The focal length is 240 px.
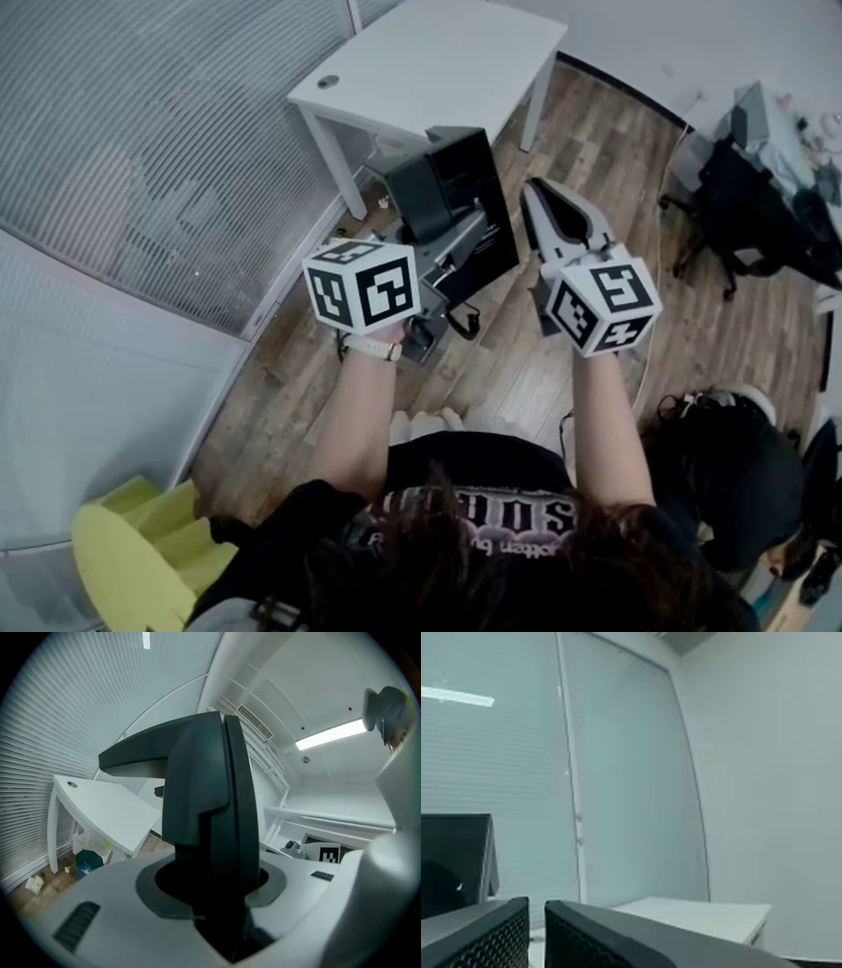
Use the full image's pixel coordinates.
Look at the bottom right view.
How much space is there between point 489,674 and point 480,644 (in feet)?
0.583

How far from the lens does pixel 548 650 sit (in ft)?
3.595

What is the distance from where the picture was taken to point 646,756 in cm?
149.1

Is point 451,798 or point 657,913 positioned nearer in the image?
point 451,798

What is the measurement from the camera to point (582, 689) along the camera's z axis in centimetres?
121.2

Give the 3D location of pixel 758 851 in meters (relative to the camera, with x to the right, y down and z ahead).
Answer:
(0.858, 0.345, 1.708)

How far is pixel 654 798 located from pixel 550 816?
0.692 m

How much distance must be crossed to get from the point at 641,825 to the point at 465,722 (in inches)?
39.03

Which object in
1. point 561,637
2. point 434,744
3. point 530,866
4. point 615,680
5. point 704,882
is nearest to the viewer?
point 434,744

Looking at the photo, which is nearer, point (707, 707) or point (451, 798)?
point (451, 798)

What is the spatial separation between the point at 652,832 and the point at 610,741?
1.788 feet

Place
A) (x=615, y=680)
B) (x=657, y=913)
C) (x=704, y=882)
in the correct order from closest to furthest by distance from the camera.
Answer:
(x=657, y=913), (x=615, y=680), (x=704, y=882)

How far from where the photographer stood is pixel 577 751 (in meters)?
1.112

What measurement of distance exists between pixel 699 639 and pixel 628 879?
6.750 ft

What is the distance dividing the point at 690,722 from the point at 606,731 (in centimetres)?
96.7

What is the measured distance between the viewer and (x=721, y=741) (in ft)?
6.278

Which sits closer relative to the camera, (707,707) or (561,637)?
(561,637)

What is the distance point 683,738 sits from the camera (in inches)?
74.13

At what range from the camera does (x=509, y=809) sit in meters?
0.826

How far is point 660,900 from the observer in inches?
47.85

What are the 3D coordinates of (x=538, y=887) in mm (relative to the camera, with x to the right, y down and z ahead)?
(-331, 344, 872)

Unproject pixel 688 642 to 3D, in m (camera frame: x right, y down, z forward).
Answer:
(0.604, -1.389, 2.097)

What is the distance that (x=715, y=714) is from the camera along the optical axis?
194.7 cm
